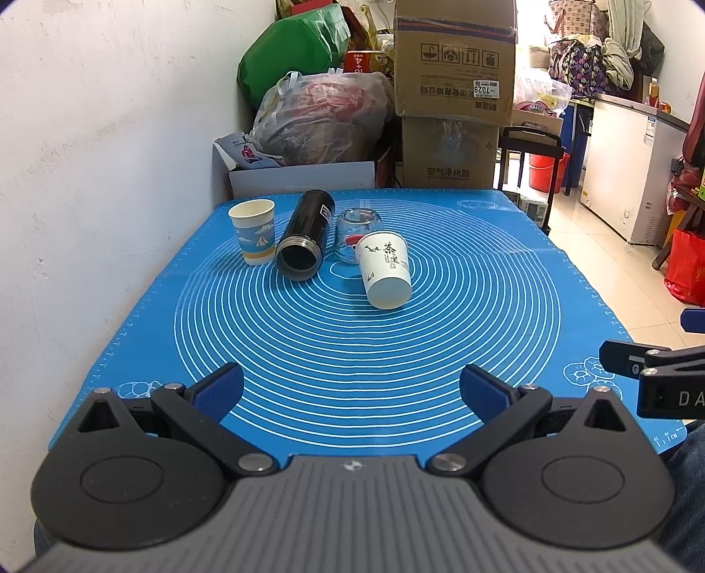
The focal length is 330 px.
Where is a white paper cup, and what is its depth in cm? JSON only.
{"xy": [380, 253], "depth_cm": 39.2}
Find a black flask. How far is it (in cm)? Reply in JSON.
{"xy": [302, 243], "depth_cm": 42.1}
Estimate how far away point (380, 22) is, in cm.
143.8
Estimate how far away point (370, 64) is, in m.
0.98
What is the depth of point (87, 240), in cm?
34.0
